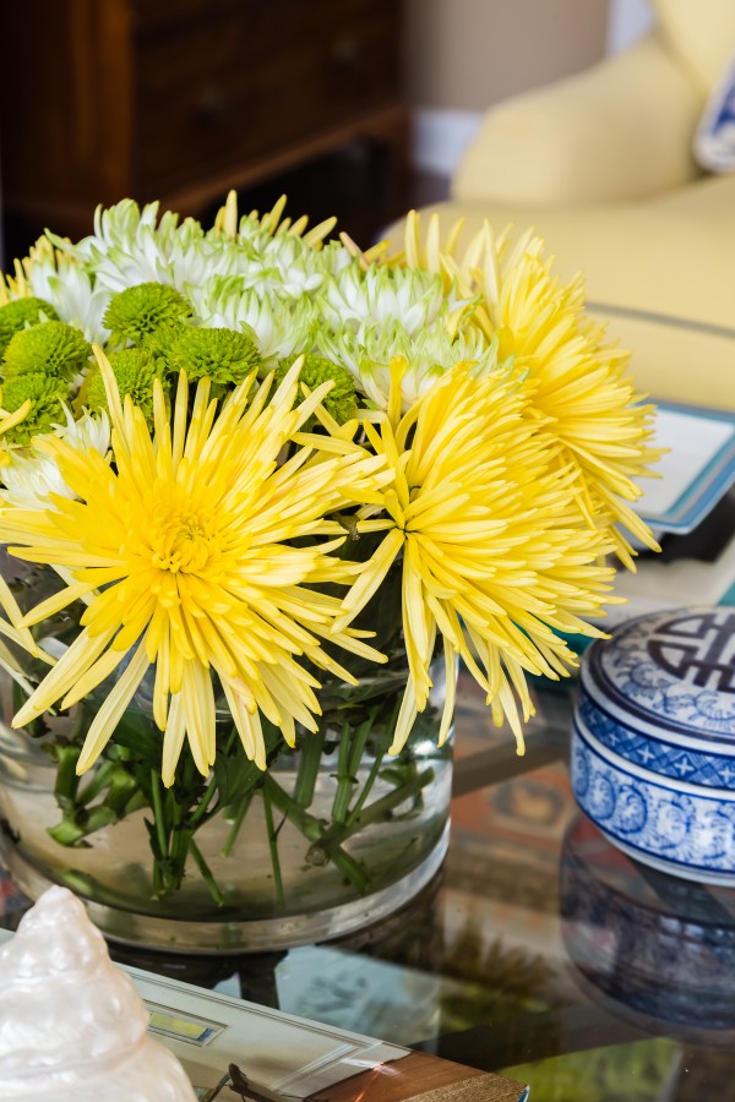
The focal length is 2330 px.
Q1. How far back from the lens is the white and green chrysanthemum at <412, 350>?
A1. Around 80.2 cm.

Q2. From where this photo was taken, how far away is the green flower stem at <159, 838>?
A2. Around 84.5 cm.

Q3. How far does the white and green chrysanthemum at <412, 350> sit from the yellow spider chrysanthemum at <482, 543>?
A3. Around 8.2 cm.

